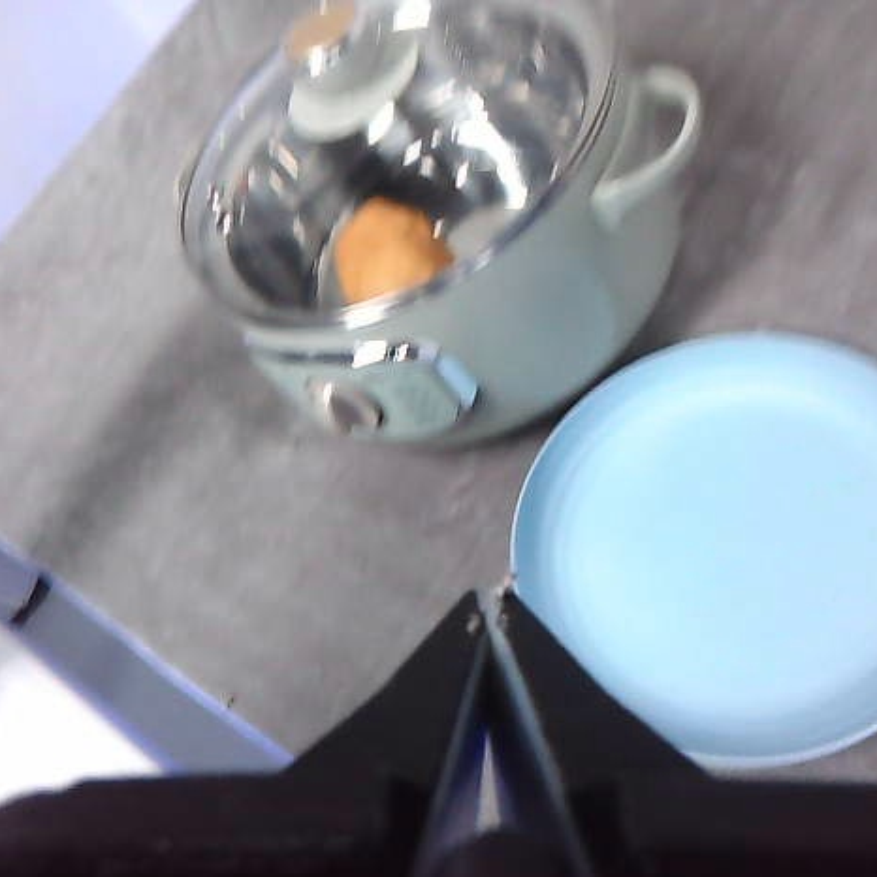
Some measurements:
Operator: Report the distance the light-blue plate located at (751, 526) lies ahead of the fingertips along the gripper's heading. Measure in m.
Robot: 0.238m
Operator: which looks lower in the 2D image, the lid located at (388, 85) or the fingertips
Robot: the fingertips
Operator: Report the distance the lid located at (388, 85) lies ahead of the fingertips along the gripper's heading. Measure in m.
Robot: 0.311m
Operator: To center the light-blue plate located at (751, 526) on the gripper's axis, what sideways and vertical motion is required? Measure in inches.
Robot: right: 4.8in, then down: 4.1in
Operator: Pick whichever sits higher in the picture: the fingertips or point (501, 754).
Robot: the fingertips
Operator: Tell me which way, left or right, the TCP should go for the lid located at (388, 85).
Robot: left
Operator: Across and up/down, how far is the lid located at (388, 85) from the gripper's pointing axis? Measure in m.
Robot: left: 0.045m, then up: 0.087m
